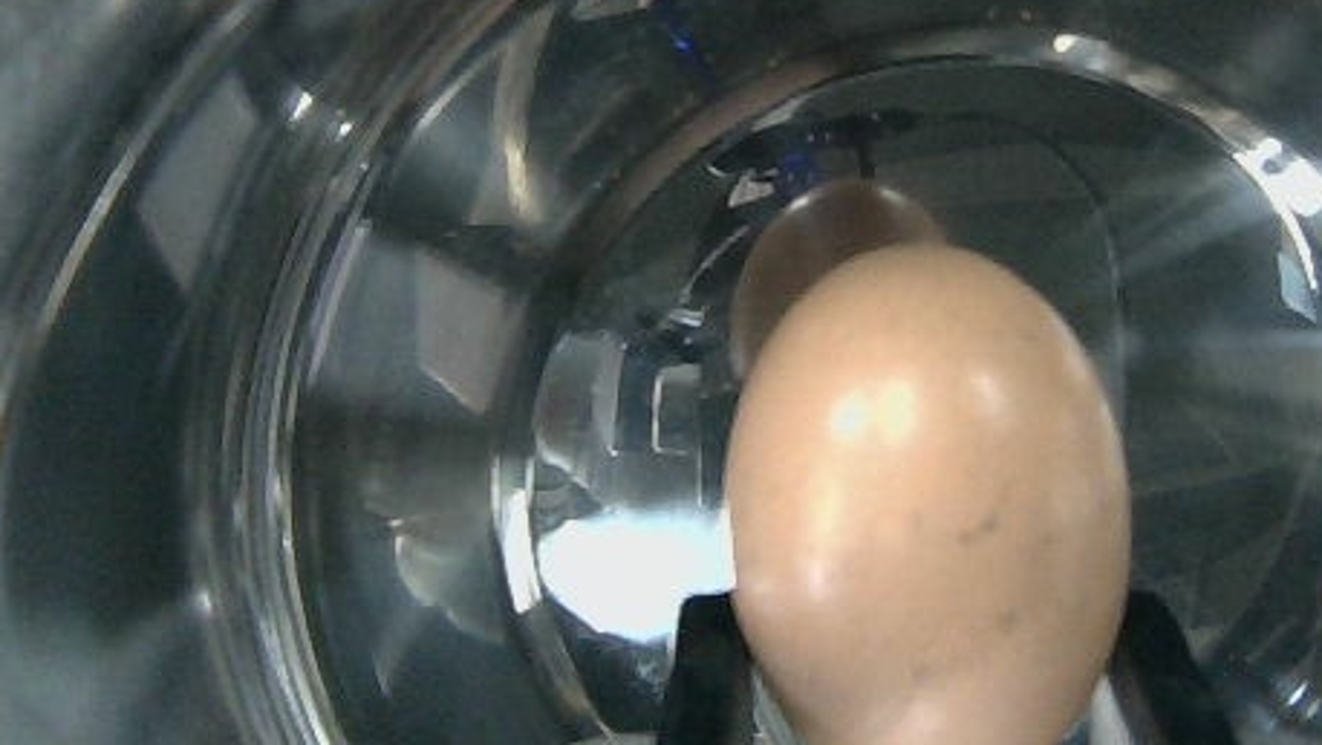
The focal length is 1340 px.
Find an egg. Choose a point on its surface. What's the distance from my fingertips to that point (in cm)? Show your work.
Where the fingertips would meet: at (919, 674), depth: about 16.0 cm
Egg: at (927, 477), depth: about 13.0 cm
Ahead = object depth - fingertip depth = 13.0 - 16.0 = -3.0 cm
Right of the fingertips: about -0.1 cm
Down from the fingertips: about -3.0 cm
Total distance = sqrt(ahead^2 + right^2 + down^2) = sqrt((-3.0)^2 + (-0.1)^2 + (-3.0)^2) = 4.2 cm
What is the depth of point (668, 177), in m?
0.198
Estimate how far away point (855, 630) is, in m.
0.130
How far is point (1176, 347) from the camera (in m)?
0.211
